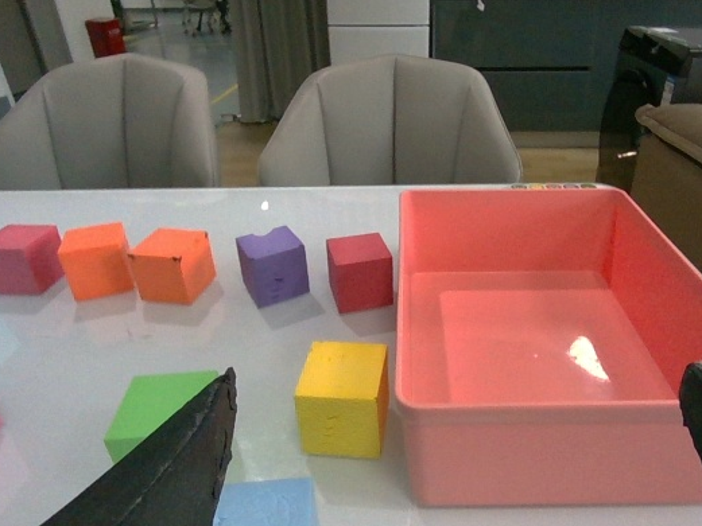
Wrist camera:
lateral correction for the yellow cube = 44 millimetres left
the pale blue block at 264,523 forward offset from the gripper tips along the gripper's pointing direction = 104 millimetres
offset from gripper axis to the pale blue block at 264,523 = 78 millimetres left; 199 millimetres down
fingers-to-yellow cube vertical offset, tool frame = 200 millimetres down
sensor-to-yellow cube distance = 382 millimetres
